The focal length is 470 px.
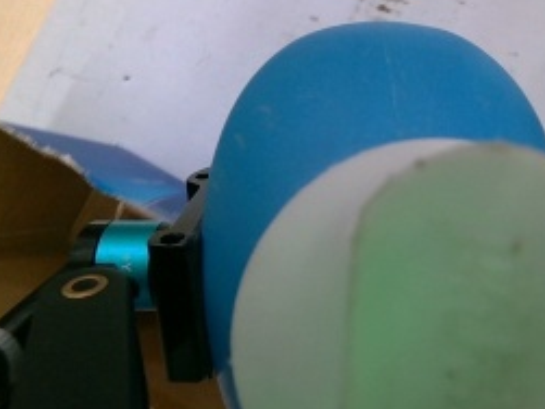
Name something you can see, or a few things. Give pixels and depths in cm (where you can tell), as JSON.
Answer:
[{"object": "box", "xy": [7, 209], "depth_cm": 34.3}, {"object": "bottle", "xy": [376, 112]}]

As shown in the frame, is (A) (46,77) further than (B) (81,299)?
Yes

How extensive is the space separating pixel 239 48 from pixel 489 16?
0.716 ft

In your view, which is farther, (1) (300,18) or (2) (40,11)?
(2) (40,11)

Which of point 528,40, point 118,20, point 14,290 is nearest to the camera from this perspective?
point 14,290

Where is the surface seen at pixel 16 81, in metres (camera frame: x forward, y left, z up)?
(0.446, 0.228, 0.111)

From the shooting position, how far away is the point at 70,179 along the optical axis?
39.1 centimetres

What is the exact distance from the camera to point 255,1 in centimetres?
41.0

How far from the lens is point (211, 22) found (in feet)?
1.365

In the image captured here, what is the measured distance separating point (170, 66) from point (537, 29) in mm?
321

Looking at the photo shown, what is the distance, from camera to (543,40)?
0.374 meters

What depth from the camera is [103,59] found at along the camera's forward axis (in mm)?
433

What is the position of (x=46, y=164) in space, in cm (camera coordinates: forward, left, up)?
(35.5, 16.0, 2.9)

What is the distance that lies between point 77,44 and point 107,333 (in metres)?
0.428

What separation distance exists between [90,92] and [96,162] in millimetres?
157

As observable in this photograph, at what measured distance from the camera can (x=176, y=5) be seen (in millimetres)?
420

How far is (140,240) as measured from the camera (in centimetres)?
9.4

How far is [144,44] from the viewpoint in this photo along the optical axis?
1.399 ft
